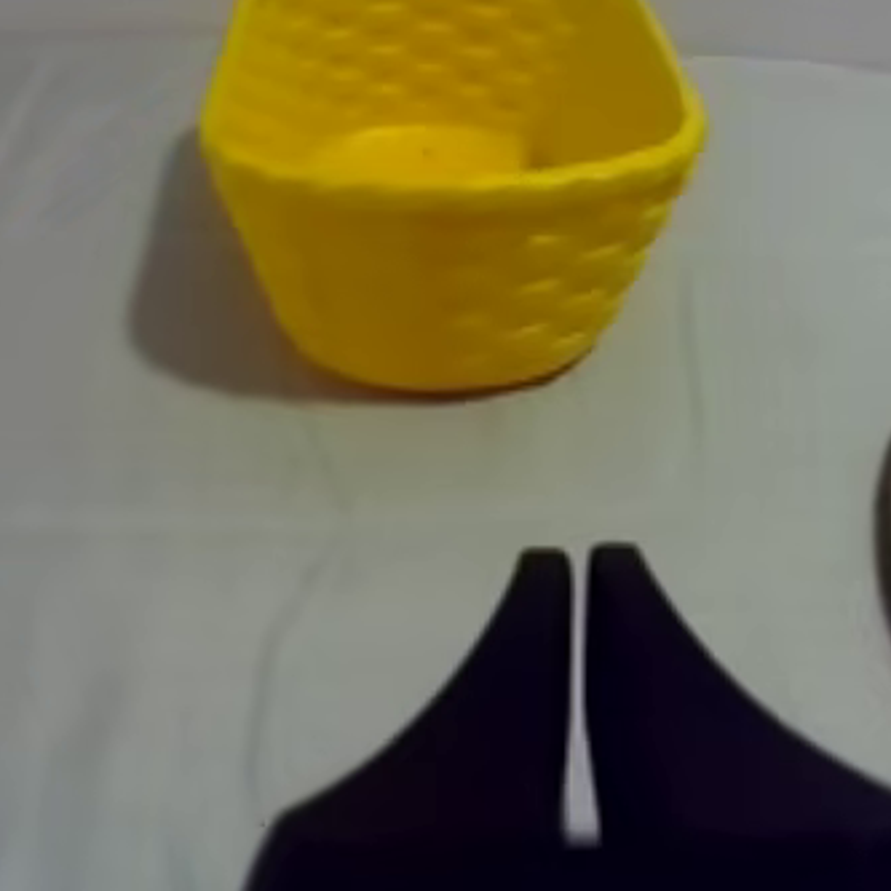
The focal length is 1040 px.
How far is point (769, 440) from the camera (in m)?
0.442
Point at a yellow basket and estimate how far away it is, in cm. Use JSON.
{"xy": [456, 113], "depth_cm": 55.4}
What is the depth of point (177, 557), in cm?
36.3
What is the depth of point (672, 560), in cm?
38.8
